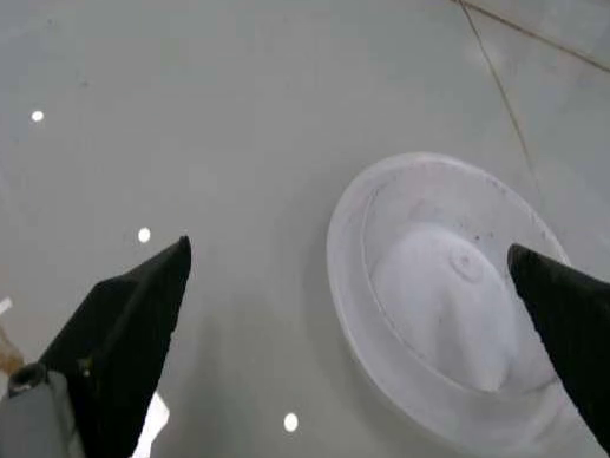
Operator: So which is further, the point at 467,346 or the point at 553,175? Use a full sentence.
Robot: Of the point at 467,346 and the point at 553,175, the one with the larger depth is the point at 553,175.
Operator: In this picture, how far from the camera is the point at 563,239? Use a full sentence.
Robot: The camera sees the point at 563,239 at a depth of 170 mm.
Operator: Of the point at 522,87 and the point at 446,242, which one is farther from the camera? Use a full sentence.
Robot: Between the point at 522,87 and the point at 446,242, the one that lies farther from the camera is the point at 522,87.
Operator: How much distance lies between the point at 467,346 and the point at 287,158, point to point? Use a full sentence.
Robot: As the crow flies, the point at 467,346 to the point at 287,158 is 97 mm.
